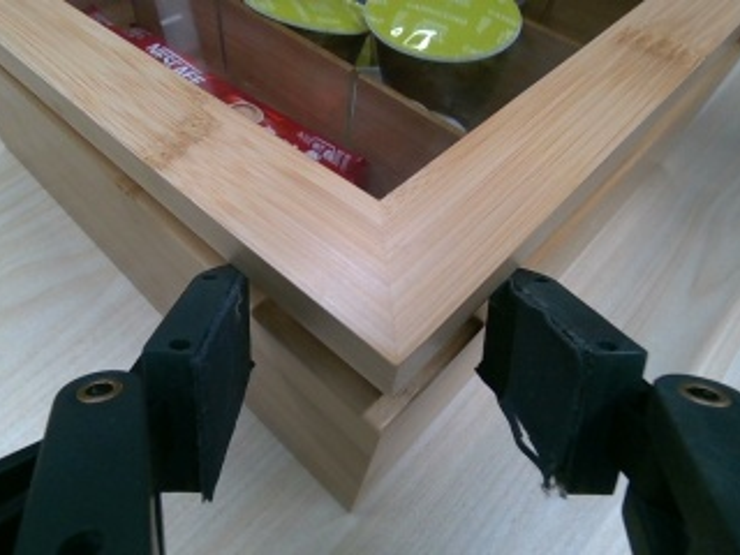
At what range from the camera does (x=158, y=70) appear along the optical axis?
11.0cm

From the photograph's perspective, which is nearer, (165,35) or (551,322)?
(551,322)

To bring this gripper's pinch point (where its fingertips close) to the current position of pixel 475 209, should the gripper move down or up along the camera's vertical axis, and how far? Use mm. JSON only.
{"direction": "up", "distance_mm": 19}

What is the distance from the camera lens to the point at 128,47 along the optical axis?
0.117 m

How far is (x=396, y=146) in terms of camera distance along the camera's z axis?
160mm

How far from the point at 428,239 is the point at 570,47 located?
5.13 inches

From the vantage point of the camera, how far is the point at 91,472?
0.051m

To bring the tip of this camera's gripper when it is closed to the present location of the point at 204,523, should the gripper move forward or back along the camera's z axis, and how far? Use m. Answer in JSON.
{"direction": "forward", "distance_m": 0.031}

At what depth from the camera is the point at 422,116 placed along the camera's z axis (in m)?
0.147

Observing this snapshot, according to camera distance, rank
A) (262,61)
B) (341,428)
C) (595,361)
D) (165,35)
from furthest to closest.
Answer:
1. (165,35)
2. (262,61)
3. (341,428)
4. (595,361)

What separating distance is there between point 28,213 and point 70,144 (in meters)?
0.101

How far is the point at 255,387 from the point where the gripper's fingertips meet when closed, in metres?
0.045

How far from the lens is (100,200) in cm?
14.6

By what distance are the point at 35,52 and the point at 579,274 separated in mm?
202

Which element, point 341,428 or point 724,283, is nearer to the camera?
point 341,428

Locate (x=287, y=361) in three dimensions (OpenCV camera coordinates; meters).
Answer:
(-0.016, 0.016, 0.093)

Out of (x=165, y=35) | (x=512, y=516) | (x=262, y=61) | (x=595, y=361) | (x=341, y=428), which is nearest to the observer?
(x=595, y=361)

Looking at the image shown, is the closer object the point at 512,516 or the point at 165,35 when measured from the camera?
the point at 512,516

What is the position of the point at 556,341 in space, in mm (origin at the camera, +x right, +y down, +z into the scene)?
(27, 9, 77)

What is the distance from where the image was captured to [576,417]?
0.241 feet

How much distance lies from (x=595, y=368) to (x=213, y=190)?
6.8 cm

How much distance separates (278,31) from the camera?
167 millimetres

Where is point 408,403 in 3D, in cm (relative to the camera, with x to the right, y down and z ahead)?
(0.6, 2.1, 8.6)

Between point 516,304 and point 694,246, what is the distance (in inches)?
7.32

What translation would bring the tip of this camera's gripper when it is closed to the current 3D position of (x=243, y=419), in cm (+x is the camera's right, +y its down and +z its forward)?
(-4.2, 4.0, 5.1)

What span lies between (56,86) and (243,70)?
0.099m

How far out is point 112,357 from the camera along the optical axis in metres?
0.172
